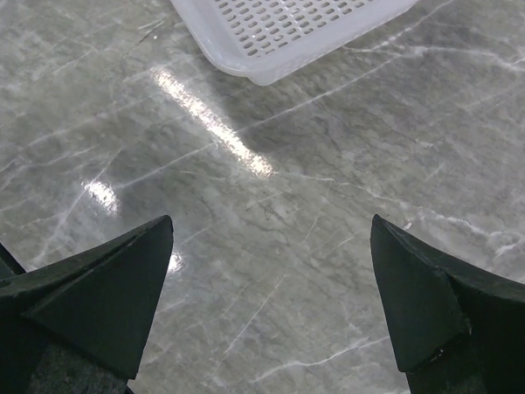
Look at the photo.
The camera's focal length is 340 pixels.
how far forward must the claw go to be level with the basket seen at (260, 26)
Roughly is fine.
Approx. 29 cm.
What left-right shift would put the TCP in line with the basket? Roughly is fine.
Around 2 cm to the left.
